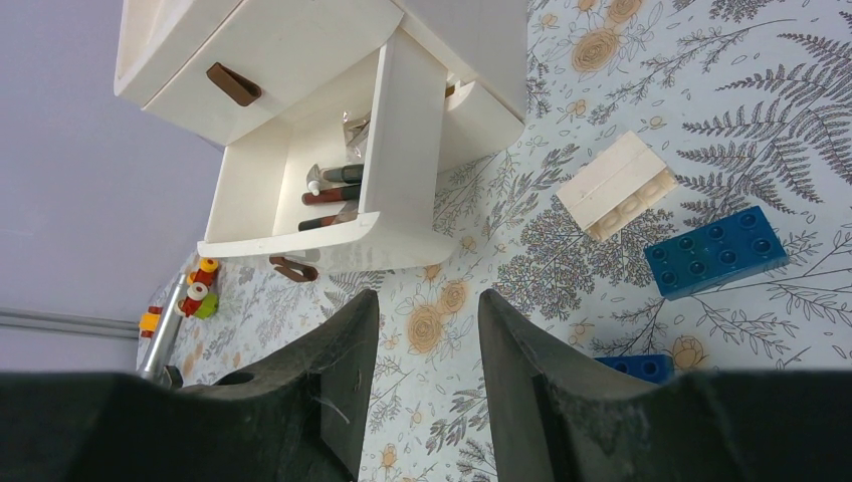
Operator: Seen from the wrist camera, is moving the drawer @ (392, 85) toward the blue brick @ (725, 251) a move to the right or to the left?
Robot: right
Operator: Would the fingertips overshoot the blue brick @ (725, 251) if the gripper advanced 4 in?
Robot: Yes
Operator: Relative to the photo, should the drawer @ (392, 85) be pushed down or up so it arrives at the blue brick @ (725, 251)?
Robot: down
